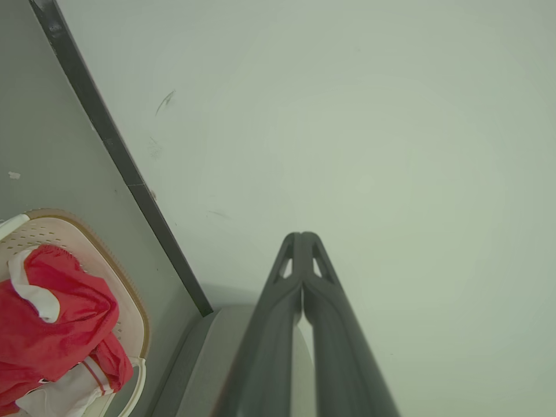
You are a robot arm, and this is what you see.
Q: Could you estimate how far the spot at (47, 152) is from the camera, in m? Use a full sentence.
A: Measured from the camera, the spot at (47, 152) is 0.505m away.
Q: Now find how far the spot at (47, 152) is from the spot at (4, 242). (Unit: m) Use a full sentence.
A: The spot at (47, 152) lies at a distance from the spot at (4, 242) of about 0.179m.
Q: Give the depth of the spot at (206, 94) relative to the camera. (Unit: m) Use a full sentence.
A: The spot at (206, 94) has a depth from the camera of 0.524m.
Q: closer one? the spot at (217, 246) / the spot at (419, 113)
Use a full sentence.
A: Between the spot at (217, 246) and the spot at (419, 113), the one closer to the camera is the spot at (419, 113).
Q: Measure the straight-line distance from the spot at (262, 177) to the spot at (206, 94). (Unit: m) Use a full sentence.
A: Measured point to point, the spot at (262, 177) and the spot at (206, 94) are 0.190m apart.
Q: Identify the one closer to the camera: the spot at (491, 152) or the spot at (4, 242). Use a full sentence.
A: Checking the spot at (491, 152) against the spot at (4, 242), the one with less depth is the spot at (4, 242).
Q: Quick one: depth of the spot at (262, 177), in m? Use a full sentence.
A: The range from the camera to the spot at (262, 177) is 0.602m.
